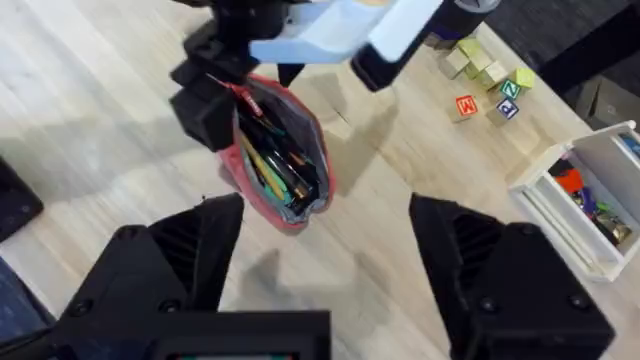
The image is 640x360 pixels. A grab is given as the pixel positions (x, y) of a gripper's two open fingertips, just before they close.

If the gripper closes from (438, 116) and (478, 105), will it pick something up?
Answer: Yes

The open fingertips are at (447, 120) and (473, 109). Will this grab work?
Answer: Yes

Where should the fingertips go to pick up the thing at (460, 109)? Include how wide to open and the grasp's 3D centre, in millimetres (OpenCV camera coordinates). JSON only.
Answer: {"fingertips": [[449, 89], [466, 133]], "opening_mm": 77, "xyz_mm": [211, -100, 579]}

